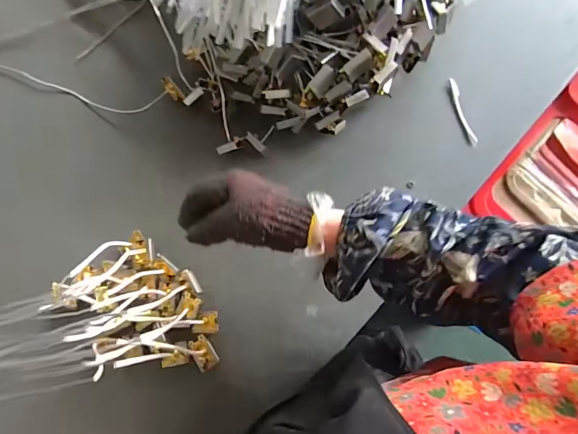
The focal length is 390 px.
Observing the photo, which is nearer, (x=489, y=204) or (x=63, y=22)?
(x=63, y=22)

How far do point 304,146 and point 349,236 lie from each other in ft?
0.847

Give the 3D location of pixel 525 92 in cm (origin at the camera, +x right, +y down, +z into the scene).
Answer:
(32.4, -17.0, 55.5)

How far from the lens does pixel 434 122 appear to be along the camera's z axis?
0.558 m

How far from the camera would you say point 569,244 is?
0.281 meters

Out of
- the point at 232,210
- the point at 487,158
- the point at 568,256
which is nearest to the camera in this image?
the point at 568,256

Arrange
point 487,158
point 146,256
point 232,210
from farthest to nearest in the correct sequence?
1. point 487,158
2. point 146,256
3. point 232,210

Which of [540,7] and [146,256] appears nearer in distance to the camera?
[146,256]

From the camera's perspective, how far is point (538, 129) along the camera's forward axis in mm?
630

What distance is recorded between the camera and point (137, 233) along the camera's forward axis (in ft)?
1.652

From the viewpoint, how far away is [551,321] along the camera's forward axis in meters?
0.242

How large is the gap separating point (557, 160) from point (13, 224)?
875 mm

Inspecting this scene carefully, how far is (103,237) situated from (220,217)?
0.376m

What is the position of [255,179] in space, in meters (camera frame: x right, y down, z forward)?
(-0.032, -0.035, 0.369)

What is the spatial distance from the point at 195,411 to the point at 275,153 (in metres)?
0.368

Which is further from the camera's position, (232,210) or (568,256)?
(232,210)

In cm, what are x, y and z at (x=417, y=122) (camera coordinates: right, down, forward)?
(17.9, -13.1, 56.0)

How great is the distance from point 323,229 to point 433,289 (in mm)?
106

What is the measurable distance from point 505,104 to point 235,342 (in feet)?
1.597

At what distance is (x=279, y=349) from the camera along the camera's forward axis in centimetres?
50.6

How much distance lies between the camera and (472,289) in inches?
12.30

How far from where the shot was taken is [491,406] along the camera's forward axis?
212 millimetres

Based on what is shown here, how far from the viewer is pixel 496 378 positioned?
8.73 inches
